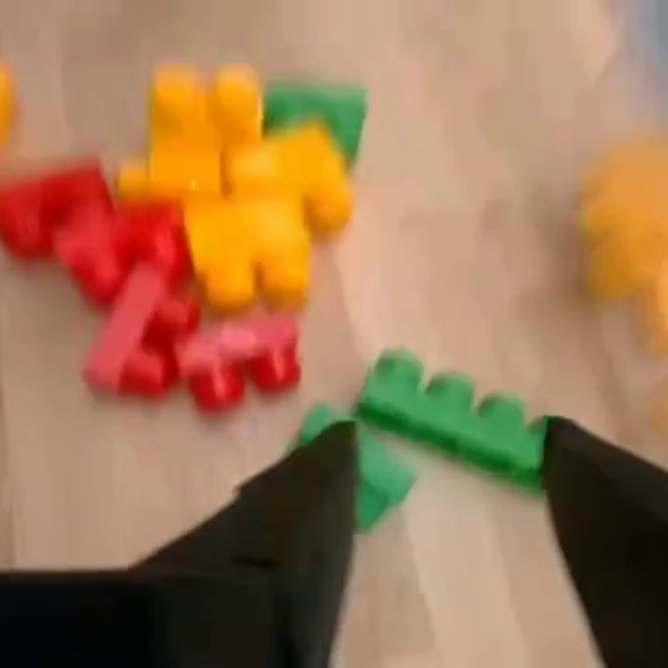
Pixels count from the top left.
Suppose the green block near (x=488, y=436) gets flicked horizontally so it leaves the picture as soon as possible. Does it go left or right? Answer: Right
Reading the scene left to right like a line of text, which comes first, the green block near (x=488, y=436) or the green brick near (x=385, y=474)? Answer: The green brick
